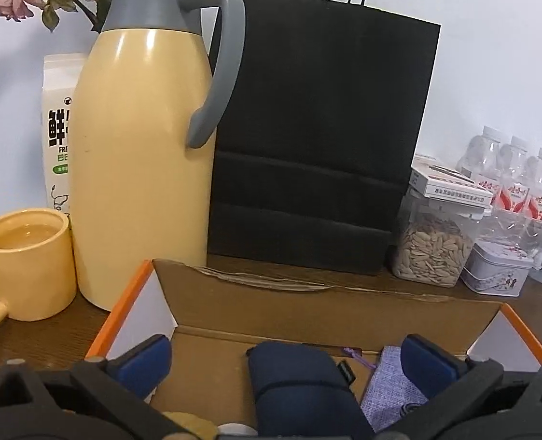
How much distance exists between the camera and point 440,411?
2.54 inches

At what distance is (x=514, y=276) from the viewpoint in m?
0.435

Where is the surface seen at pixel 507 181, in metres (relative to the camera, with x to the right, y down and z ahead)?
(0.370, -0.068, 0.478)

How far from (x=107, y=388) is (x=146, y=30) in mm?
260

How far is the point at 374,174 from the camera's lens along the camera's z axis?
0.409 m

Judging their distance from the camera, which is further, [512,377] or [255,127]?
[255,127]

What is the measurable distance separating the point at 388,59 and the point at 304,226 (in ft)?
0.727

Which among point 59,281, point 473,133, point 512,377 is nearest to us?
point 512,377

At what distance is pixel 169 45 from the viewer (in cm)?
25.0

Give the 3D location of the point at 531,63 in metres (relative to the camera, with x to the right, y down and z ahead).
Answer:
(0.426, -0.272, 0.442)

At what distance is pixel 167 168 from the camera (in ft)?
0.899

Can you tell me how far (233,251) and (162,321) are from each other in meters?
0.186

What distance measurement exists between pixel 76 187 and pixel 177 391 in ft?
0.617

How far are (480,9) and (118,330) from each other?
61.4 cm

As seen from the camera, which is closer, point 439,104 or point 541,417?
point 541,417

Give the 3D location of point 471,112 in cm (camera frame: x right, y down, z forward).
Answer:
(31.0, -17.5, 48.5)

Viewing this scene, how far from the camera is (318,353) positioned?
0.841 feet

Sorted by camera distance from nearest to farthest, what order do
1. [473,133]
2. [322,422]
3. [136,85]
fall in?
[322,422]
[136,85]
[473,133]

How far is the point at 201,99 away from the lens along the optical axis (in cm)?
27.3

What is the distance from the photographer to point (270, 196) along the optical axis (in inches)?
16.79

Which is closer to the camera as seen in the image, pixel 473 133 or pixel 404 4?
pixel 404 4

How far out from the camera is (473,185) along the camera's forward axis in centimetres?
38.1

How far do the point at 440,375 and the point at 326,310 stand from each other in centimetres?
19.1
